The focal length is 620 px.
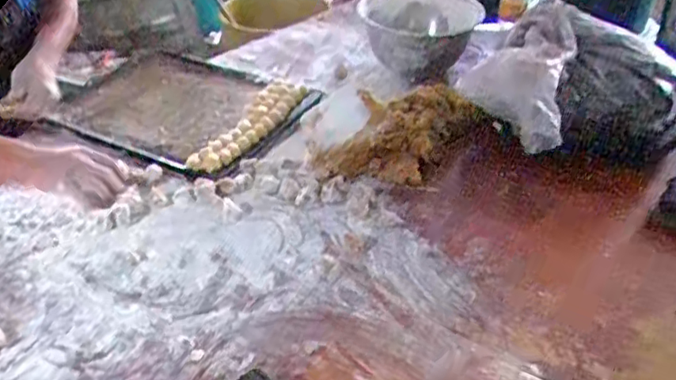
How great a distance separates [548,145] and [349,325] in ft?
1.329

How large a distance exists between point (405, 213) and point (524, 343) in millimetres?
271

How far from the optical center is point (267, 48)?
1361 millimetres

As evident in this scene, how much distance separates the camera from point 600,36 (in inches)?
37.17

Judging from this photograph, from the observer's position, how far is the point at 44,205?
93.5 centimetres

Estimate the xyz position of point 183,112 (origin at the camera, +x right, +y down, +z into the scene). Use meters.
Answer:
(-0.290, -0.146, 1.164)

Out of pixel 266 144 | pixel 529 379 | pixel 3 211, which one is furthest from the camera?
pixel 266 144

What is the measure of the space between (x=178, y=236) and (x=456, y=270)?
389 mm

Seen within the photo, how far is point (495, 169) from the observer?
103.8 cm

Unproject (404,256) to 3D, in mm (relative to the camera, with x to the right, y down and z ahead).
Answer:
(91, 92, 854)

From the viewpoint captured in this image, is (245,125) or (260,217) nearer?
(260,217)

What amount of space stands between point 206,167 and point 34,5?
0.391 metres

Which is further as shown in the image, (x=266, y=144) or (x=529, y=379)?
(x=266, y=144)

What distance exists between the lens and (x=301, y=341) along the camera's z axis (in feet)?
2.424

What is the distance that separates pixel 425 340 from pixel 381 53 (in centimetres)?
65.6

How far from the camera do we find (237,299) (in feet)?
2.629

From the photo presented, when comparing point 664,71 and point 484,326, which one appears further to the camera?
point 664,71

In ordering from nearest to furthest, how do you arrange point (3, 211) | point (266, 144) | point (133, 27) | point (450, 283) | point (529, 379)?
point (529, 379), point (450, 283), point (3, 211), point (266, 144), point (133, 27)

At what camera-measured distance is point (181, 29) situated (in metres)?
2.078

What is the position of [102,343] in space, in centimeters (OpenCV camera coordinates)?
(-27.9, 18.2, 73.7)

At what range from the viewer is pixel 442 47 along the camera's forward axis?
1194 mm

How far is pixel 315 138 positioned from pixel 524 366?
48.7cm

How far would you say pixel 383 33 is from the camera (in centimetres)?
120.7
